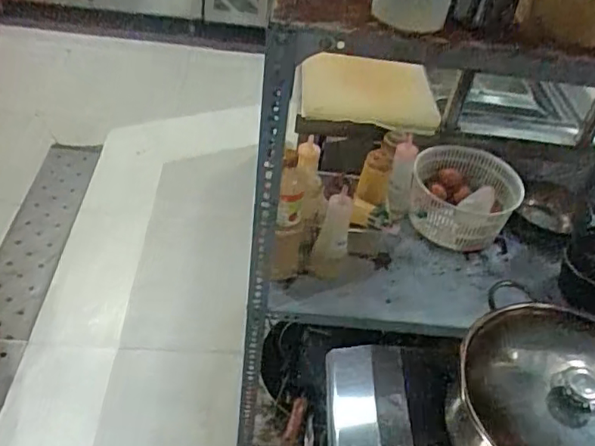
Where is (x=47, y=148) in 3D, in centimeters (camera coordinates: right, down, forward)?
(-95.9, -28.6, 225.0)

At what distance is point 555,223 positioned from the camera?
1.209m

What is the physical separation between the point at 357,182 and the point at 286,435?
65.8 cm

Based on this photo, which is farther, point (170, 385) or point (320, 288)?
point (170, 385)

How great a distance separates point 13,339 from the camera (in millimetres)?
1656

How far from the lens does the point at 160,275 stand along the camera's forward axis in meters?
1.848

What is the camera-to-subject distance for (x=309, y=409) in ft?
4.424

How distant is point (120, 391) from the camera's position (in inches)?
64.03

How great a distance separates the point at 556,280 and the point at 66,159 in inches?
69.57

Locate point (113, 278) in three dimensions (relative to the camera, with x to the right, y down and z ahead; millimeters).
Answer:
(-580, 176, 1849)

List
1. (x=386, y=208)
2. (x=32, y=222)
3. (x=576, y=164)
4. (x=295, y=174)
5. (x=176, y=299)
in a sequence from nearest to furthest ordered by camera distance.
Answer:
1. (x=295, y=174)
2. (x=386, y=208)
3. (x=576, y=164)
4. (x=176, y=299)
5. (x=32, y=222)

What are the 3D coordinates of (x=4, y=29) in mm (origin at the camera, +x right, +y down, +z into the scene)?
(-1174, -779, 2361)

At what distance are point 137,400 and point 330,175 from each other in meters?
0.884

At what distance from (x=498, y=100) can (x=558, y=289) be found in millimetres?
513

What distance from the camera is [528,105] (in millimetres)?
1356

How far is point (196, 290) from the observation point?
1.786 meters

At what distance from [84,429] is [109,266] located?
519 mm

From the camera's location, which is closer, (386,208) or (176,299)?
(386,208)

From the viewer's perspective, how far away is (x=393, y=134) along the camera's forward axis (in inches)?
48.09

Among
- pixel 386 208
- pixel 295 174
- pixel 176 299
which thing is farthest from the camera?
pixel 176 299

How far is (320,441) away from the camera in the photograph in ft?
4.378

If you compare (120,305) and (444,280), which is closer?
(444,280)

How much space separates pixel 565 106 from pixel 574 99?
0.084 ft
